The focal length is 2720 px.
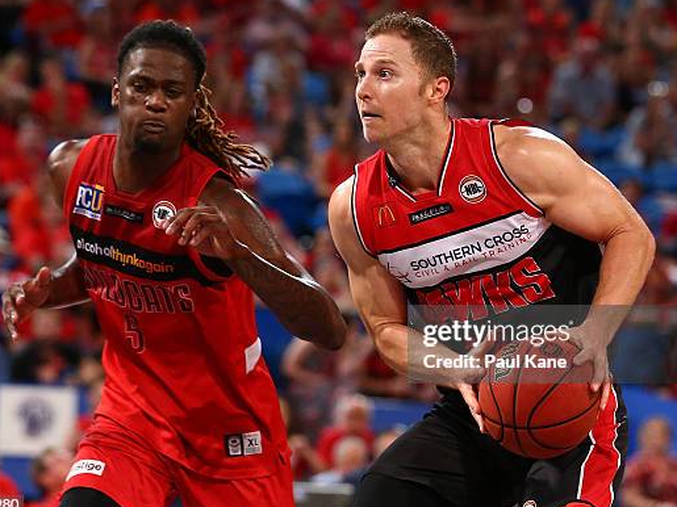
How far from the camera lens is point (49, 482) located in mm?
15240

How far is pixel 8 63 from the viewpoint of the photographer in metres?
26.4

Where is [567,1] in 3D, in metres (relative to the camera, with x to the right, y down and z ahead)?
(2.79, -3.07, 33.16)

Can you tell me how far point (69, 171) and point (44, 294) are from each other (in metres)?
0.44

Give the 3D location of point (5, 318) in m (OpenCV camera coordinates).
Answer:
(-1.13, 0.22, 9.24)

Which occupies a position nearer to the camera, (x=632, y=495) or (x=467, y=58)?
(x=632, y=495)

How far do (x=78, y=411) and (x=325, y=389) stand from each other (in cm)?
213

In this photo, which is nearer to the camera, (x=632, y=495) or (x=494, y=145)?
(x=494, y=145)

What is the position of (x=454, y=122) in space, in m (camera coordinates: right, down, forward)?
(0.40, -0.45, 9.34)

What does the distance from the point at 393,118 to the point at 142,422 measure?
1314 mm

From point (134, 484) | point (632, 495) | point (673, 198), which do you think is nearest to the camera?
point (134, 484)

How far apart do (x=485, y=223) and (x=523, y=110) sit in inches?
716

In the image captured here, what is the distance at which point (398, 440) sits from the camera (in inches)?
369

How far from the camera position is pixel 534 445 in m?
8.59

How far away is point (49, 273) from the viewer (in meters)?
9.23

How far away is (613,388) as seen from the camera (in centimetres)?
913

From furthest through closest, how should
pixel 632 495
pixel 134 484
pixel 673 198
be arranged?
pixel 673 198, pixel 632 495, pixel 134 484

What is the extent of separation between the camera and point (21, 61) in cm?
2597

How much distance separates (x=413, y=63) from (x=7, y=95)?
1670cm

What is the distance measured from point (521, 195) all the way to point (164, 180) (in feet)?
3.87

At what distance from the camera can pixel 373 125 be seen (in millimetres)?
9071

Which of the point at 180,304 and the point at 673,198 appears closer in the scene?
the point at 180,304

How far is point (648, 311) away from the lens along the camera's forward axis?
20.3 meters
